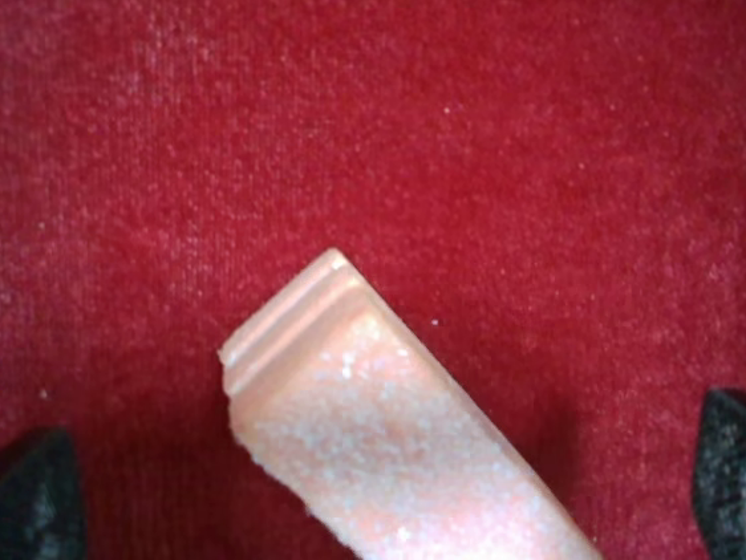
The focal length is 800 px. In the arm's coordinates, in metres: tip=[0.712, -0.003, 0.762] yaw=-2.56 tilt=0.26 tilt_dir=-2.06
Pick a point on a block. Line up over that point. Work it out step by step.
Block: pixel (360, 416)
Spot straight below the gripper: (413, 451)
Error right in the picture ≈ -0.009 m
Error up in the picture ≈ 0.008 m
Picture right, in the arm's axes = (cos(yaw), sin(yaw)) = (cos(-2.56), sin(-2.56)) = (-0.836, -0.549)
Picture up, in the arm's axes = (-sin(yaw), cos(yaw)) = (0.549, -0.836)
Move = error right * picture right + error up * picture up = -0.009 * (-0.836, -0.549) + 0.008 * (0.549, -0.836) = (0.012, -0.002) m
Target = tip + move = (0.712, -0.003) + (0.012, -0.002) = (0.724, -0.005) m
Distance to move = sqrt(0.012^2 + (-0.002)^2) = 0.012 m
Lined up before moving (within 0.02 m)? 0.012 < 0.02, so yes
